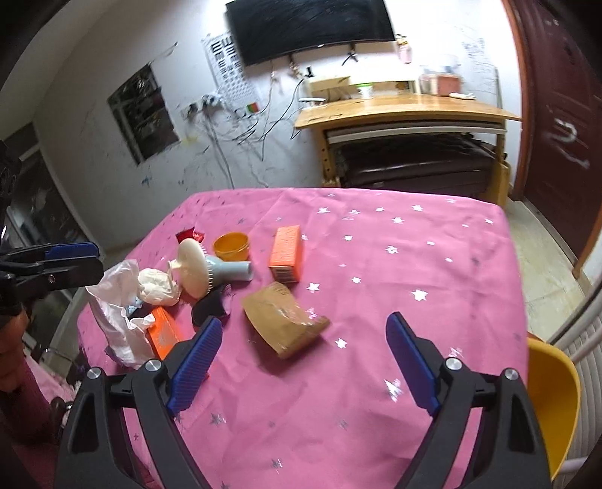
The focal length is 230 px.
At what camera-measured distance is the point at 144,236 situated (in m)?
2.160

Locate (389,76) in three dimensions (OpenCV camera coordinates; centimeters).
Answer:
(55.4, -114.1, 105.9)

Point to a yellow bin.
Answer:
(553,406)

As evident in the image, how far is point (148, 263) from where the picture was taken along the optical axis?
1.026 feet

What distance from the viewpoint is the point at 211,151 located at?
4.987 ft

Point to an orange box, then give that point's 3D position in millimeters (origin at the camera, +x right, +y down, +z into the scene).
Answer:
(286,258), at (-13, 2, 201)

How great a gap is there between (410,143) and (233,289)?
4.140 ft

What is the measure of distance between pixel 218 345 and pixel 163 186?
214.1 cm

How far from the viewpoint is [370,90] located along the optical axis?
1.049m

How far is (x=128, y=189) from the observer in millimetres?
1754

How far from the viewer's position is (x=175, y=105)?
1.248 metres

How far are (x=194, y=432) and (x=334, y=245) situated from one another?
0.212 m

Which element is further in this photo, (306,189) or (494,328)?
(306,189)

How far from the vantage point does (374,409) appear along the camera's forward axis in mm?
114

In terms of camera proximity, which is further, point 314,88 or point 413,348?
point 314,88

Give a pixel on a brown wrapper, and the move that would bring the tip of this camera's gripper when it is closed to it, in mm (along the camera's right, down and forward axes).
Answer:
(284, 323), offset (-13, 10, 25)

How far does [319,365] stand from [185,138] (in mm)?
1858

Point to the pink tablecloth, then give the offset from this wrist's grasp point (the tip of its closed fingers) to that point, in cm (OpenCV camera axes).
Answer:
(376,282), offset (6.1, -1.5, 5.6)

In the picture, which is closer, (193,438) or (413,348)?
(413,348)

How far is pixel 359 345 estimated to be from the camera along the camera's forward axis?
15.0cm

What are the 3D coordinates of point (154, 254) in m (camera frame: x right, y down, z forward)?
(-0.245, -0.003, 0.327)
